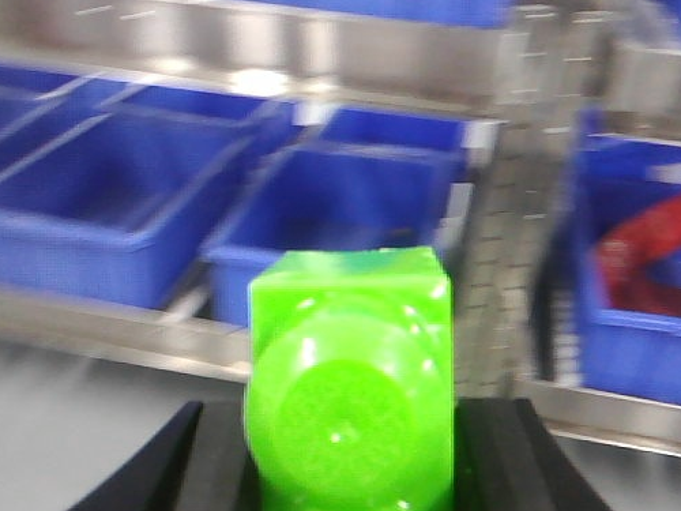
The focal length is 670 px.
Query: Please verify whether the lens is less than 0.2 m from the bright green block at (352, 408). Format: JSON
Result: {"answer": true}
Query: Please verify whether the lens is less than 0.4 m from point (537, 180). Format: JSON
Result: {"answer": false}
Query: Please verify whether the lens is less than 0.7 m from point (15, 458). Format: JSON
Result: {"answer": false}
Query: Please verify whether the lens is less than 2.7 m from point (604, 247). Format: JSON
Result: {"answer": true}
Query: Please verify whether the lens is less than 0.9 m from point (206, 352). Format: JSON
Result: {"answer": false}
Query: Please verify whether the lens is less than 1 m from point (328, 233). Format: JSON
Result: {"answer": false}
